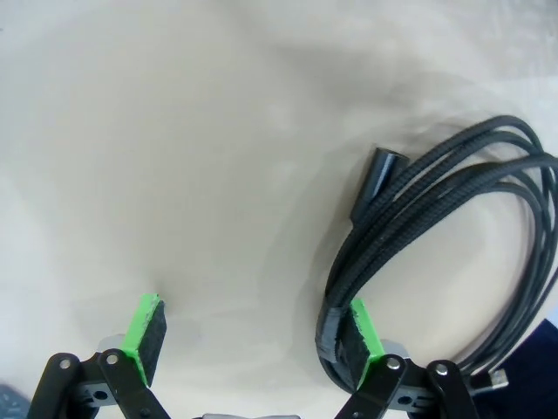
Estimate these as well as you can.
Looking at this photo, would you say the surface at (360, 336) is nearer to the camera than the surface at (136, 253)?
Yes.
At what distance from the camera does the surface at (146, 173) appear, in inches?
4.6 in.
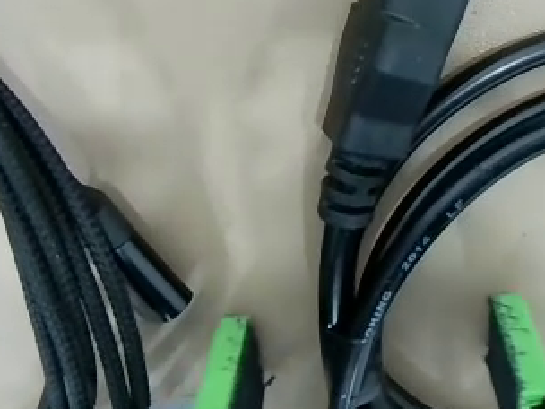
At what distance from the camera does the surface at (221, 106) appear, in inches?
5.4 in.
